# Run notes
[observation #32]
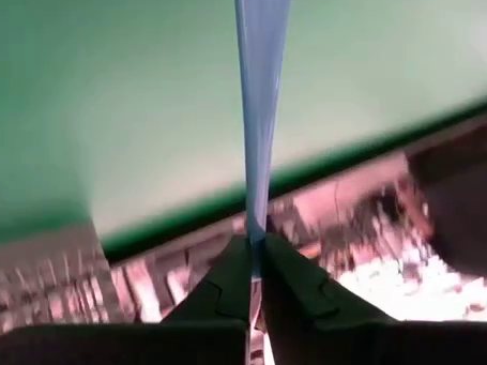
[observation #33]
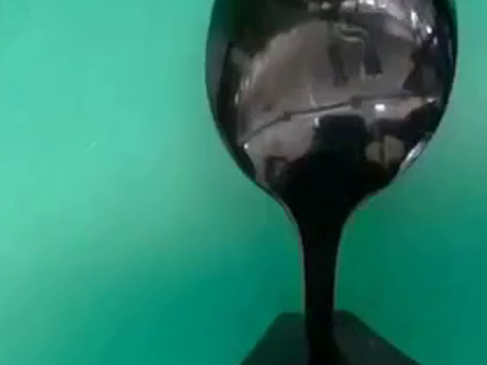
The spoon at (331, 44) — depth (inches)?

about 3.4 in

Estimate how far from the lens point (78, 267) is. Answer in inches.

about 4.4 in

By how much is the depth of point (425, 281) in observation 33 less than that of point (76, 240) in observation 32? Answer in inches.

4.2 in

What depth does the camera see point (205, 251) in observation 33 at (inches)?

about 4.3 in

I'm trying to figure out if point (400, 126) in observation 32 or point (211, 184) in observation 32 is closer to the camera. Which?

point (211, 184) in observation 32

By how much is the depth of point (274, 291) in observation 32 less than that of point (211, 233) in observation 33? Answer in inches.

1.2 in

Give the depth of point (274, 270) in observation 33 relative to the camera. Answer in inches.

about 4.2 in

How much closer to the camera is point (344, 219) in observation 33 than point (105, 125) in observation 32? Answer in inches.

1.9 in

